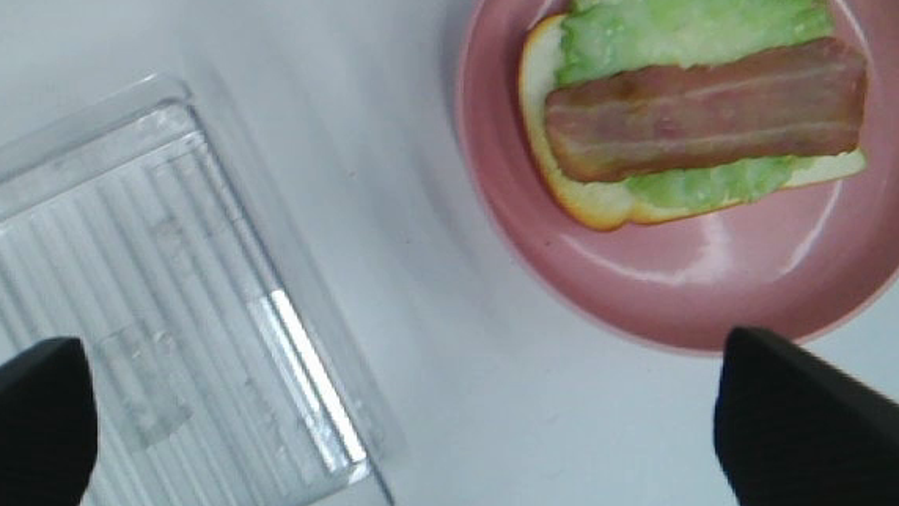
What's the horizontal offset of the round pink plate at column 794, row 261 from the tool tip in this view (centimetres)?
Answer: For the round pink plate: 17.6 centimeters right.
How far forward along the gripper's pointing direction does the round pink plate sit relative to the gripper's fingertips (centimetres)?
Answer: Something like 20.9 centimeters.
